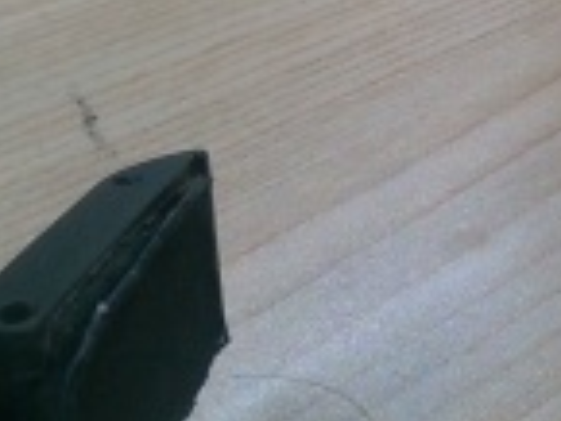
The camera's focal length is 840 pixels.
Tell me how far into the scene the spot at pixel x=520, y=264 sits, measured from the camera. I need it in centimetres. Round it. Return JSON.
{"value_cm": 15}
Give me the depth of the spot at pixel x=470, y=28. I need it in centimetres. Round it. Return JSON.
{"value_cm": 18}
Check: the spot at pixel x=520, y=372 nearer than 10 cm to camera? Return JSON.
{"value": false}
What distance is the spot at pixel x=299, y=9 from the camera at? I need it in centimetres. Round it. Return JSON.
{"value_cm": 18}
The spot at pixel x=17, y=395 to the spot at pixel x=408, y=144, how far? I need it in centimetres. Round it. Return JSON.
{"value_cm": 11}
